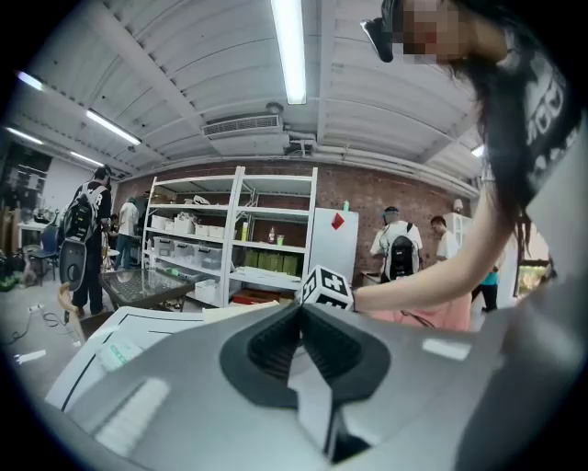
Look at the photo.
How far is the spot at pixel (350,166) from where the picture was taken?
7.4 feet
Depth estimate for the spot at pixel (199,289), please.
5.1 feet
What distance is the spot at pixel (193,171) from the camera at?
8.3 feet
I'd like the distance from the camera to the spot at pixel (388,149).
6.7 feet
farther from camera: the spot at pixel (374,169) or the spot at pixel (277,127)?
the spot at pixel (374,169)
How far away does the spot at pixel (225,126) sit from the point where this was shot?
5.4 feet
